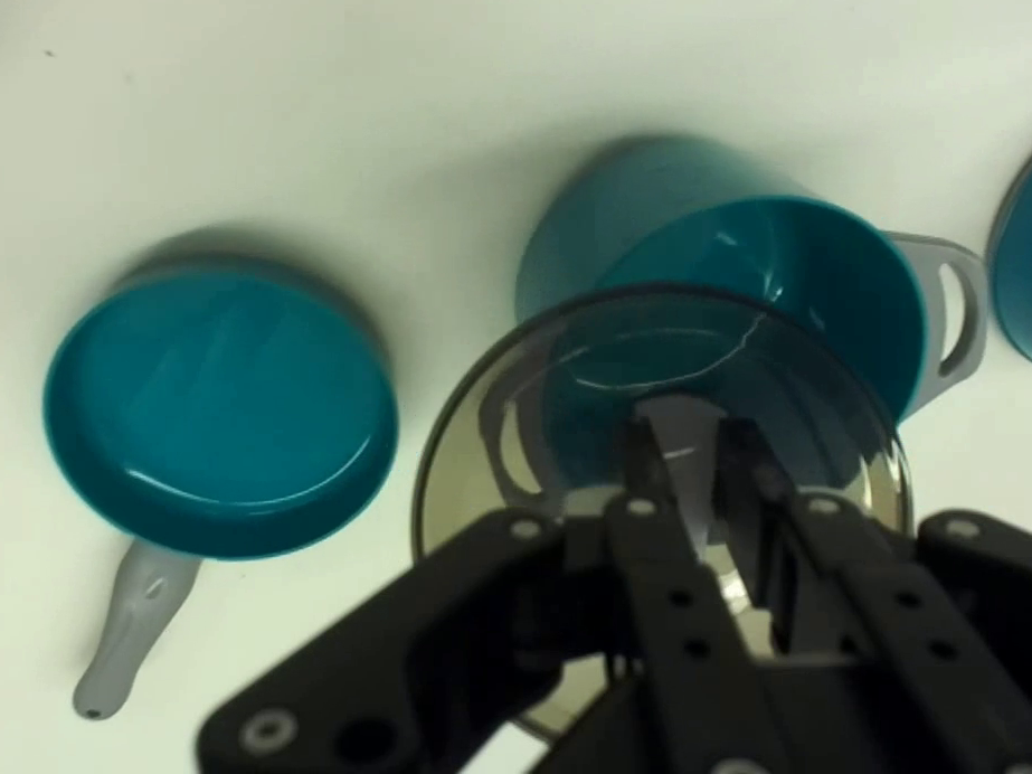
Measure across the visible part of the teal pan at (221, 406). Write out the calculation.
Actual size ≈ 10.4 cm
Edges: (69, 331), (255, 559)
Apparent size = √((255 − 69)² + (559 − 331)²) = 294 px
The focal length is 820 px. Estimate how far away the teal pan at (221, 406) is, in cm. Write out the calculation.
Distance from the camera = focal length × actual size / apparent size = 820 × 10.4 / 294 = 29.0 cm
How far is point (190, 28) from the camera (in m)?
0.239
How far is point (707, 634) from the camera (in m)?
0.092
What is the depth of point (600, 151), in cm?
27.5
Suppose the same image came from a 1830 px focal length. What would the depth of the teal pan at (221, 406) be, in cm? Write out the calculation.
Distance from the camera = focal length × actual size / apparent size = 1830 × 10.4 / 294 = 64.7 cm
